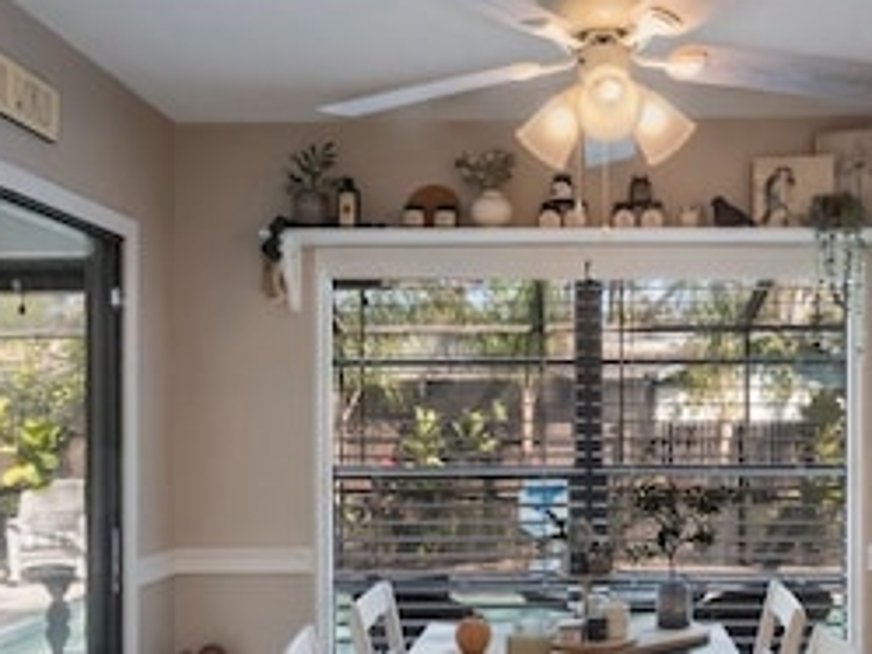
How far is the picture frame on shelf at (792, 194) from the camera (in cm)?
331.1
